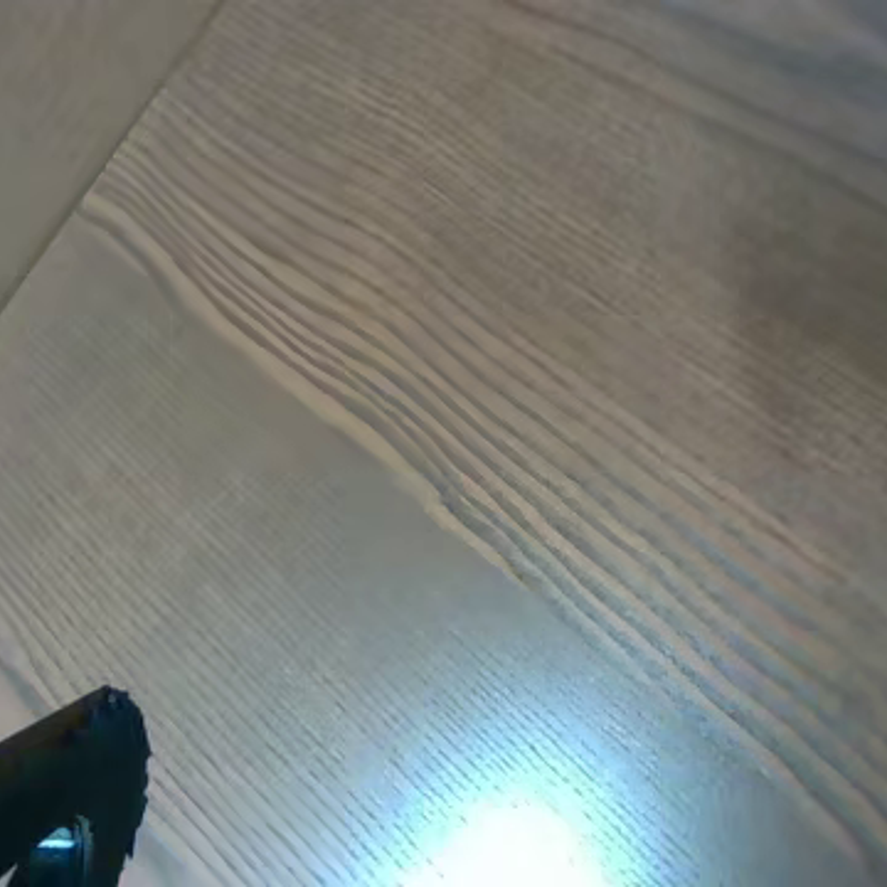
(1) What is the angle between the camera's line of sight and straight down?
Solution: approx. 22°
